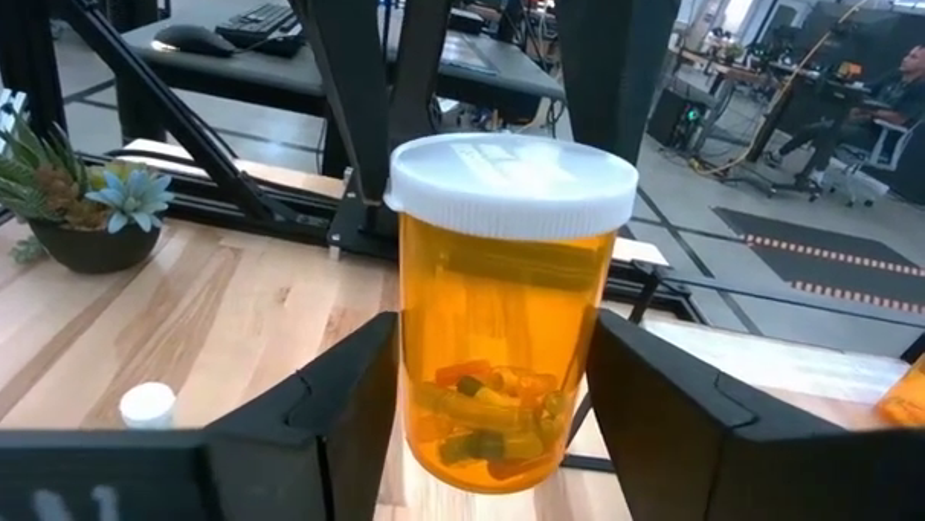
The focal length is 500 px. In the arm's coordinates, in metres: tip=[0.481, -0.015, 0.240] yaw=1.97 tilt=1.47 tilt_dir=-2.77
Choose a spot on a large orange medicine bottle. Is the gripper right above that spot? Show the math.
Large orange medicine bottle: pixel (506, 330)
Where the gripper would land: (491, 332)
Error right in the image ≈ -0.003 m
Error up in the image ≈ -0.020 m
Image right, in the arm's axes = (cos(yaw), sin(yaw)) = (cos(1.97), sin(1.97)) = (-0.389, 0.921)
Image up, in the arm's axes = (-sin(yaw), cos(yaw)) = (-0.921, -0.389)
Move = error right × image right + error up × image up = -0.003 × (-0.389, 0.921) + (-0.020) × (-0.921, -0.389) = (0.020, 0.005) m
Target = tip + move = (0.481, -0.015) + (0.020, 0.005) = (0.501, -0.010) m
Length of the move = √(0.020² + 0.005²) = 0.021 m
Lined up (within 0.02 m)? 0.021 ≥ 0.02, so no
